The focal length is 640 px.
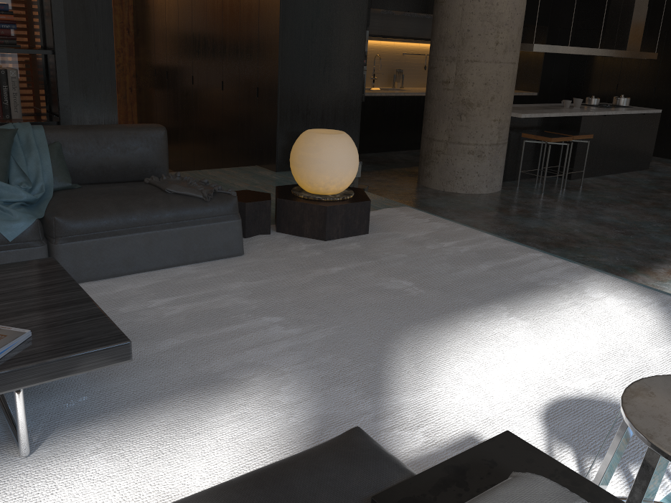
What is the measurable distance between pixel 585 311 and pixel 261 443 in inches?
75.7

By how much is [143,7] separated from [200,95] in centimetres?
188

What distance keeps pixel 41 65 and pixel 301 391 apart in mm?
4124

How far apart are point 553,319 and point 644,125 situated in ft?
26.0

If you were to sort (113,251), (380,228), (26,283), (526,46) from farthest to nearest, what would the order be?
(526,46), (380,228), (113,251), (26,283)

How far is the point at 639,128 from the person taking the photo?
9.63 meters

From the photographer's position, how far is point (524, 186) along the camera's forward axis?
8357 millimetres

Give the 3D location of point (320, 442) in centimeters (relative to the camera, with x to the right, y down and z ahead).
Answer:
(-5, 61, 203)

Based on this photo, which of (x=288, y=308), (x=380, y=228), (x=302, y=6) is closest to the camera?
(x=288, y=308)

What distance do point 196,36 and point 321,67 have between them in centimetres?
180

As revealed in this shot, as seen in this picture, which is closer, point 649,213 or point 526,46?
point 649,213

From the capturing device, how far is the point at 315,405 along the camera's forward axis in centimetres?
224

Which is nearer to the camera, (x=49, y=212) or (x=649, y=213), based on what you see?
(x=49, y=212)

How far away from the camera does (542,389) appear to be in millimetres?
2419

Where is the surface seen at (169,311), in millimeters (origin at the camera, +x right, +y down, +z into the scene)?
(-759, 275, 2917)

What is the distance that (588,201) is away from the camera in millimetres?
7697

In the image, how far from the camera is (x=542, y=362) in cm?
263

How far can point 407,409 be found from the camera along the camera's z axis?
2242mm

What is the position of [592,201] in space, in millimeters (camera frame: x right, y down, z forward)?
(3134, -613, 7709)

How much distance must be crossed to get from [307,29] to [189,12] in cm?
191

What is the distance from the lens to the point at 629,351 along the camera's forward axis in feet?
9.11

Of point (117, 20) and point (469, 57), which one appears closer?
point (469, 57)

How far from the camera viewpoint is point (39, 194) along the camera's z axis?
10.6 feet
